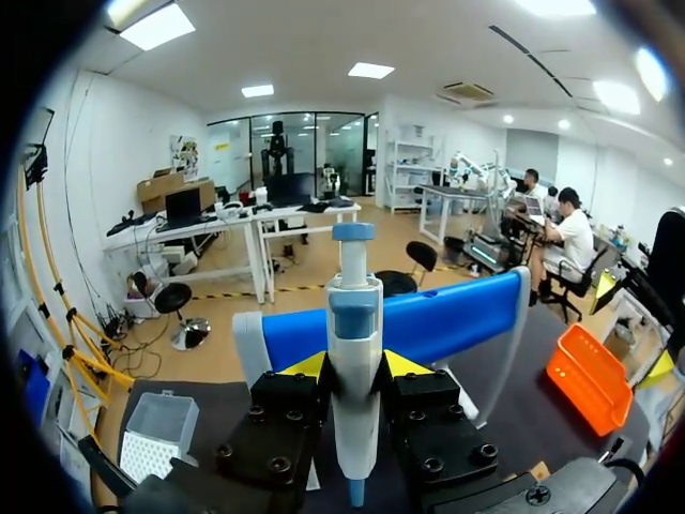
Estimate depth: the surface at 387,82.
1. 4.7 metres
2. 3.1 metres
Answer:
2.
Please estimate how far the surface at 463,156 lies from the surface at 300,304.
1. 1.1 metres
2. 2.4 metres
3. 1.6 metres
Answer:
2.
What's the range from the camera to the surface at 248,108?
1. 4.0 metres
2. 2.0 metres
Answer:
1.
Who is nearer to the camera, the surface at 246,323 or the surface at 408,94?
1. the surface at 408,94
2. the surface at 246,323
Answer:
2.
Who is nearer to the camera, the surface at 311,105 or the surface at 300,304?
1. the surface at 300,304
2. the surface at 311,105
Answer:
1.
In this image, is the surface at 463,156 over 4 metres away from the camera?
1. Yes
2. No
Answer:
2.
